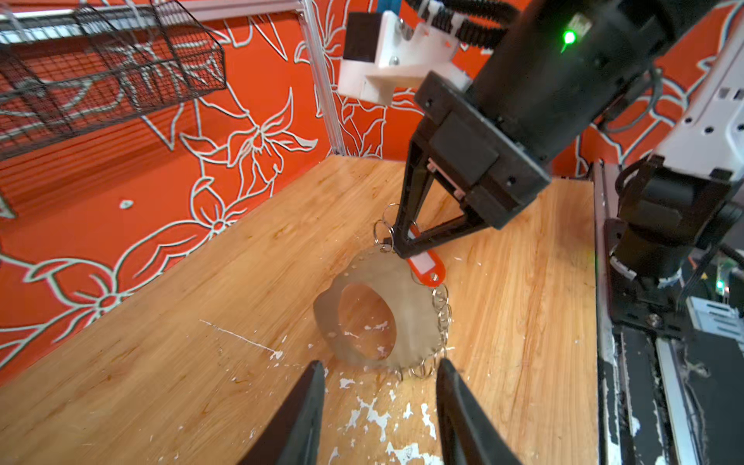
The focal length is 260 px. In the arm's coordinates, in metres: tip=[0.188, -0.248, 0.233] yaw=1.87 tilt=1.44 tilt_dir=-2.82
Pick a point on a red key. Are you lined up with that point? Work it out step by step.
Red key: at (424, 267)
Going straight down, the gripper lands: below the picture
Offset right in the picture ≈ 0.028 m
Offset up in the picture ≈ 0.088 m
Picture right, in the arm's axes = (cos(yaw), sin(yaw)) = (cos(1.87), sin(1.87)) = (-0.295, 0.956)
Picture up, in the arm's axes = (-sin(yaw), cos(yaw)) = (-0.956, -0.295)
Move = offset right * picture right + offset up * picture up = 0.028 * (-0.295, 0.956) + 0.088 * (-0.956, -0.295) = (-0.092, 0.001) m
New position = tip + move = (0.188, -0.248) + (-0.092, 0.001) = (0.096, -0.247) m
Length of the move = sqrt((-0.092)^2 + 0.001^2) = 0.092 m
Lined up (within 0.02 m)? 0.092 >= 0.02, so no
